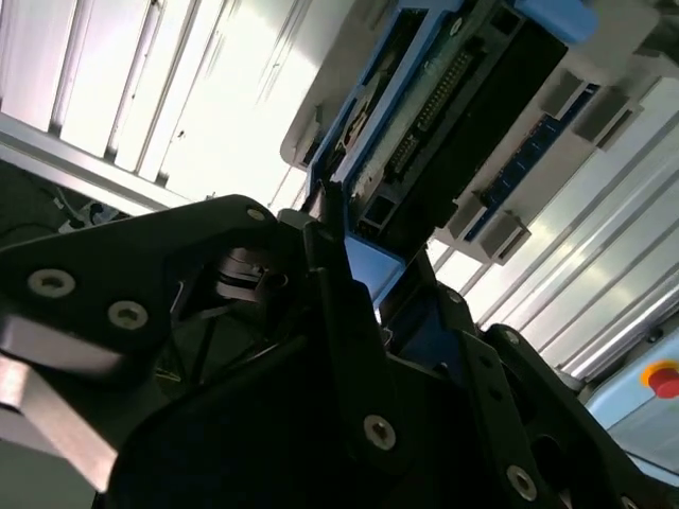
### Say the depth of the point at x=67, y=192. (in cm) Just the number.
118.4

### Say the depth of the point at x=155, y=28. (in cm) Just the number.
27.2

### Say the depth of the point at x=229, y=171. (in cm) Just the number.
32.6

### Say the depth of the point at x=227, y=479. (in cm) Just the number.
5.6

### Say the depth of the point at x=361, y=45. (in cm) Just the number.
27.8

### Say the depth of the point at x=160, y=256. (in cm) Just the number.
8.0

